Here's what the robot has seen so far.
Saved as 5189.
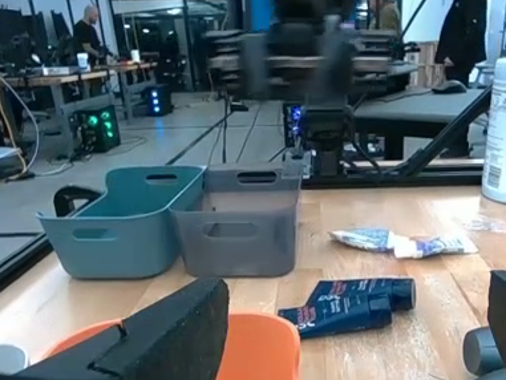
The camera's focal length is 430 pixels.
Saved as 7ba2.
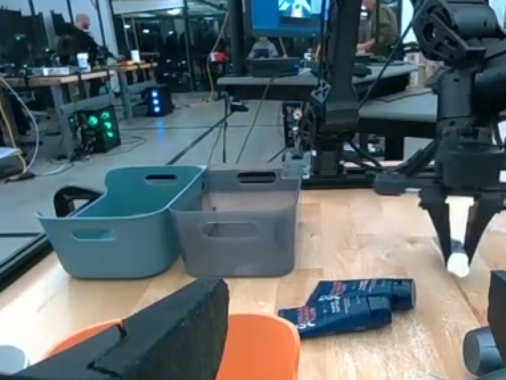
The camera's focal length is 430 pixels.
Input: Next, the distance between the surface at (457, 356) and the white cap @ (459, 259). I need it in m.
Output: 0.126 meters.
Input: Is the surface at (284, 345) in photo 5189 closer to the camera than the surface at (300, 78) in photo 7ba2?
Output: Yes.
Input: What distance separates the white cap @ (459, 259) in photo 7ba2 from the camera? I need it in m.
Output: 0.420 meters.
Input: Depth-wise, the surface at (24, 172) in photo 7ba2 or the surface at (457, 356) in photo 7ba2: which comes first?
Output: The surface at (457, 356) in photo 7ba2.
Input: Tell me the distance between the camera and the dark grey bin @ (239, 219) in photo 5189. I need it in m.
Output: 0.453 meters.
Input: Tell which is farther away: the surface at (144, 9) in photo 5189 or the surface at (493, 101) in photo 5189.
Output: The surface at (144, 9) in photo 5189.
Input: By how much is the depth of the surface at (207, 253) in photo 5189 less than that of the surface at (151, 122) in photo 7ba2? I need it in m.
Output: 4.822 meters.
